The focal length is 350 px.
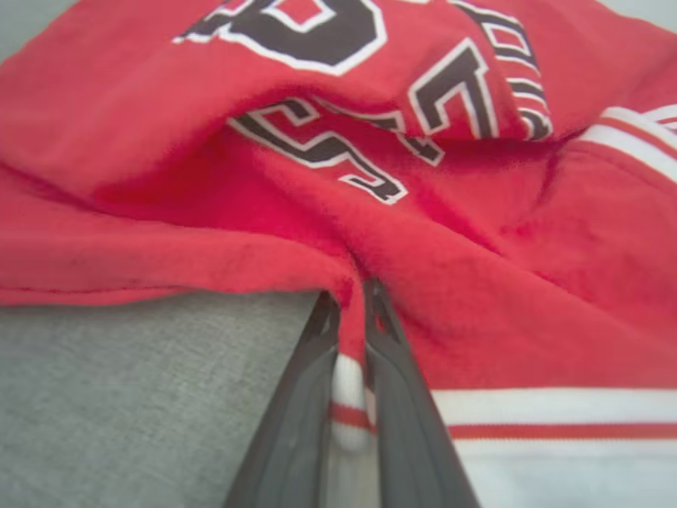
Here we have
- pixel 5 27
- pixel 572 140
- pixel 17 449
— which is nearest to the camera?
pixel 17 449

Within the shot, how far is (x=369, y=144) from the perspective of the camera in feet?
0.414

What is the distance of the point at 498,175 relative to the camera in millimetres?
131

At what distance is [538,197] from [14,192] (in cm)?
17.8

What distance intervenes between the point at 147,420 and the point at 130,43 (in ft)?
0.482

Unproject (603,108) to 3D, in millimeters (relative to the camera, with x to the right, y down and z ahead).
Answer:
(116, -64, 144)

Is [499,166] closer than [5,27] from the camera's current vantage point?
Yes

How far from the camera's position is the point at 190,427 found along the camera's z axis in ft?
0.285

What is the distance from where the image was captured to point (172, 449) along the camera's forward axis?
3.31 inches

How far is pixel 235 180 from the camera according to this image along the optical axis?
11.9 cm

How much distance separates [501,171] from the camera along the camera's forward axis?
0.132 metres

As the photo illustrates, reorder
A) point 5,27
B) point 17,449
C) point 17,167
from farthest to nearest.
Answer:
1. point 5,27
2. point 17,167
3. point 17,449

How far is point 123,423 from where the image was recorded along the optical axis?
0.289ft

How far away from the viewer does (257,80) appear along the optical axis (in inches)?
4.00

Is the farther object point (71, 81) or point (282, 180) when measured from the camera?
point (71, 81)

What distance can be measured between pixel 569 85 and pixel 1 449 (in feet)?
0.778

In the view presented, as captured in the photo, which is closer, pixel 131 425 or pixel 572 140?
pixel 131 425

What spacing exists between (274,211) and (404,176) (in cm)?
4.8

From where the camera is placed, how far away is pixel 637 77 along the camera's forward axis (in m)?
0.155

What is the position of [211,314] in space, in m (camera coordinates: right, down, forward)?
(-0.037, 0.018, 0.104)

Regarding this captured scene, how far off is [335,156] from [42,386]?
4.28 inches

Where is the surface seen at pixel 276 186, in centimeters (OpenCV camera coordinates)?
(-1.9, -2.2, 11.6)

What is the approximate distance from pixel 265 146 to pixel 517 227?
91mm
